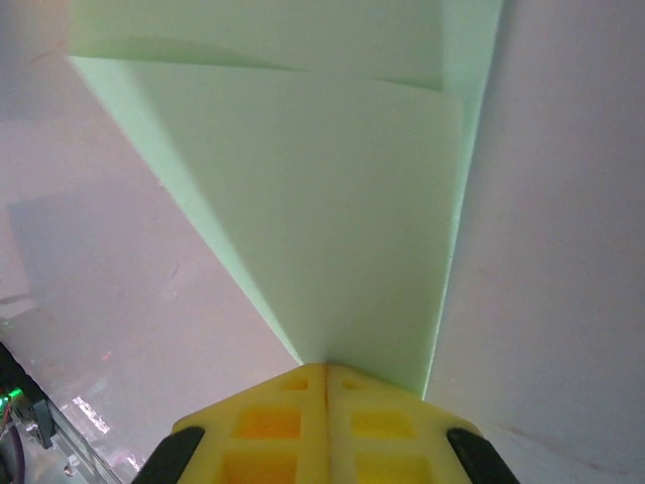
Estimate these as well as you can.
(1) i need the depth for pixel (134, 78)
No need to be exact. Spell it out.
Solution: ten centimetres
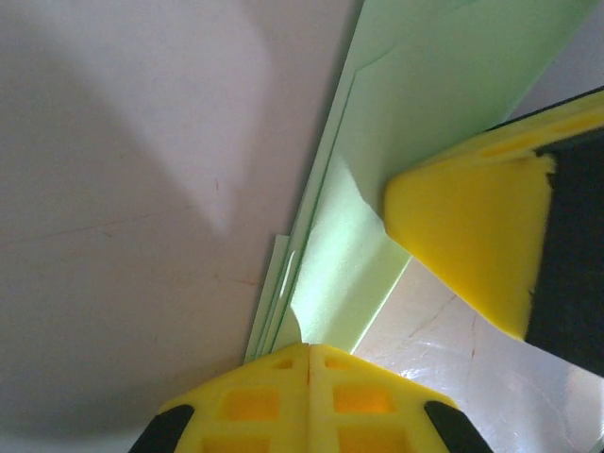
(2) i need the depth for pixel (382, 322)
No need to be exact. Spell it out.
Solution: eleven centimetres
